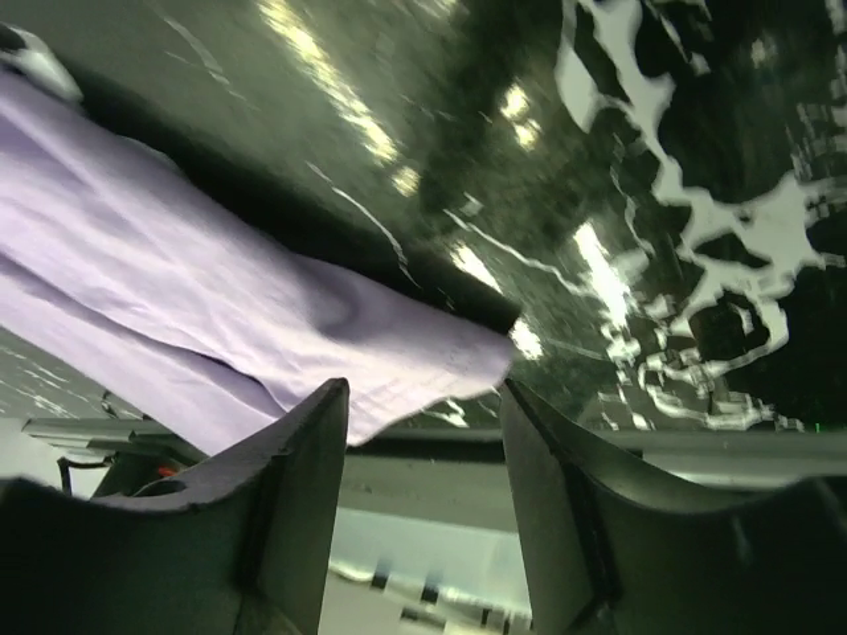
Q1. L/R offset to the purple cloth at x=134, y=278 from the tips? Use a full sentence.
A1. The lateral shift required before the jaws line up with the purple cloth is 0.105 metres to the left.

Q2. fingertips to the purple cloth, forward component along the gripper's pointing direction only? Use a full sentence.
A2. Depth-wise, along the approach, the purple cloth lies in front of the fingers by 0.052 metres.

